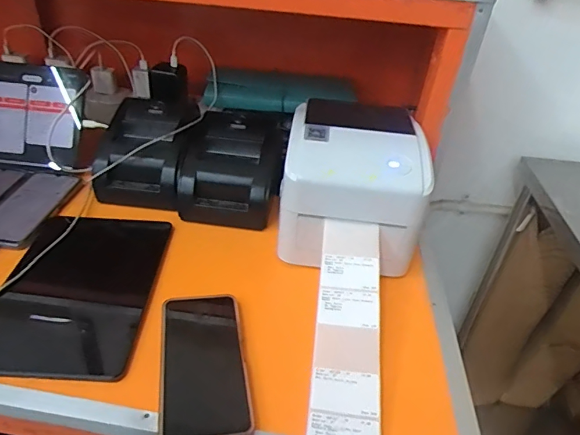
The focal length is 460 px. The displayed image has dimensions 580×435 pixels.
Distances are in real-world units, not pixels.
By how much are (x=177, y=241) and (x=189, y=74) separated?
33.2cm

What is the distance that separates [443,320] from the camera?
1.773 feet

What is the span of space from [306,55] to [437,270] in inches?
23.29

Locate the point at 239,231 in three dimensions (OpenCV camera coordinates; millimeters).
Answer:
(-71, 20, 639)

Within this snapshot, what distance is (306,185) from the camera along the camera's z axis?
0.520 meters

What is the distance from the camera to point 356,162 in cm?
52.1

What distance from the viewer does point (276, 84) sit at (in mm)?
842

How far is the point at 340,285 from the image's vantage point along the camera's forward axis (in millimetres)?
494

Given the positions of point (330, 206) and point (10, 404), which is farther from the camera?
point (330, 206)

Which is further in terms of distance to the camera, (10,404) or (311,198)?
(311,198)

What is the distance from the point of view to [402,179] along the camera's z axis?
0.518 metres

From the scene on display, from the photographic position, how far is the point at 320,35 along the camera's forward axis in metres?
1.032

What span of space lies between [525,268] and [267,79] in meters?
0.656

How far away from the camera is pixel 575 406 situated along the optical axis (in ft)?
3.995

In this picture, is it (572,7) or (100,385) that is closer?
(100,385)

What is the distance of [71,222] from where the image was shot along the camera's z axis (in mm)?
613

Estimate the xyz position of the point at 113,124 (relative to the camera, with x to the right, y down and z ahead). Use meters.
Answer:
(-0.262, -0.139, 0.674)

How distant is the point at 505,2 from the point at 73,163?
781 millimetres

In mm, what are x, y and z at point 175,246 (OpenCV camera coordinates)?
(-153, 39, 612)

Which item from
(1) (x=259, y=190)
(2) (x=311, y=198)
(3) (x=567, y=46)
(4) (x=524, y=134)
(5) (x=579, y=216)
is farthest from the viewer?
(4) (x=524, y=134)

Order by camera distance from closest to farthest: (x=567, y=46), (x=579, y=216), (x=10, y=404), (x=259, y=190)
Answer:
(x=10, y=404)
(x=259, y=190)
(x=579, y=216)
(x=567, y=46)

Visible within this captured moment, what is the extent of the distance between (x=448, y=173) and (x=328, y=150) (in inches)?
22.00

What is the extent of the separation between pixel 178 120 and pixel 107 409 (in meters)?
0.432
